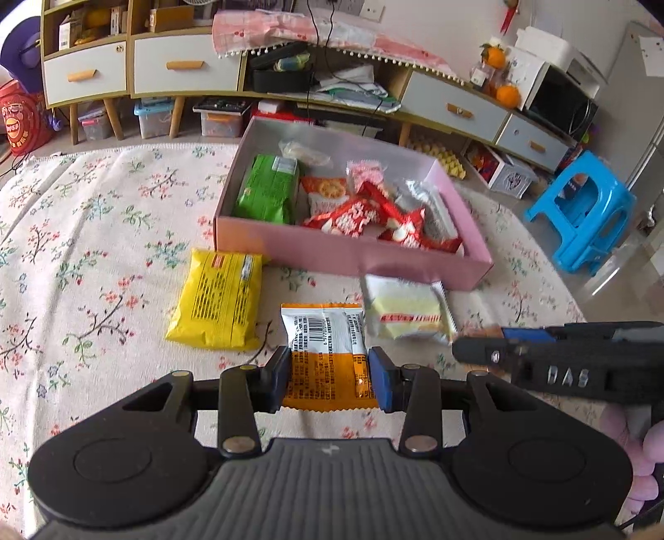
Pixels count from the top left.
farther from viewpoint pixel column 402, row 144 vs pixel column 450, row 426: Pixel column 402, row 144
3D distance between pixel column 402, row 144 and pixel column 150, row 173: 105.1 cm
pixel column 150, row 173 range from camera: 29.2 cm
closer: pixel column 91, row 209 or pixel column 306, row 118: Pixel column 91, row 209
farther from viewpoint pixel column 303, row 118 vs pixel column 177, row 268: Pixel column 303, row 118
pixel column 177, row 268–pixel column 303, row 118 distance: 90.4 cm
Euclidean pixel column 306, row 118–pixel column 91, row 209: 87.4 cm
